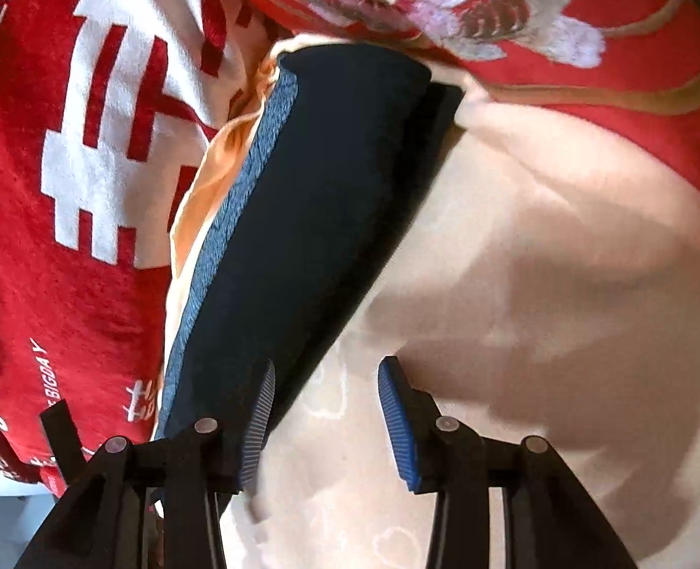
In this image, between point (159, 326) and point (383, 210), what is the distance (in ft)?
1.191

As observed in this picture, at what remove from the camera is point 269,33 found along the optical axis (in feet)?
0.658

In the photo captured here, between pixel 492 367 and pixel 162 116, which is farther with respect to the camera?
pixel 162 116

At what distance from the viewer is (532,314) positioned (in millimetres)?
90

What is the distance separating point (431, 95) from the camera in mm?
108

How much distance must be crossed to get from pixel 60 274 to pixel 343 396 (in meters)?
0.349

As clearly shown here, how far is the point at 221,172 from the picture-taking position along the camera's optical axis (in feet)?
0.809

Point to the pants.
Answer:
(323,194)

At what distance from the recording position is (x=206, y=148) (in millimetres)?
249

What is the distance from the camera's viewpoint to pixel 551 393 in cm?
8.2

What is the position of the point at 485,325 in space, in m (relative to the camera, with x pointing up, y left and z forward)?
(-0.014, -0.048, 0.102)

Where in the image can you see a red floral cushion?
(535, 17)

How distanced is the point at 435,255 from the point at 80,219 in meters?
0.321

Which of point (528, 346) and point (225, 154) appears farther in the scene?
point (225, 154)

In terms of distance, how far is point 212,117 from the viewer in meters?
0.220

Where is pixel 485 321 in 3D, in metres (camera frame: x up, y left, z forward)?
(-0.013, -0.048, 0.102)

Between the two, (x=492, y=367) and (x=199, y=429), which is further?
(x=492, y=367)

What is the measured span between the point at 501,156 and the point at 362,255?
76mm

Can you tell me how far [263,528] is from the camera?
202 mm
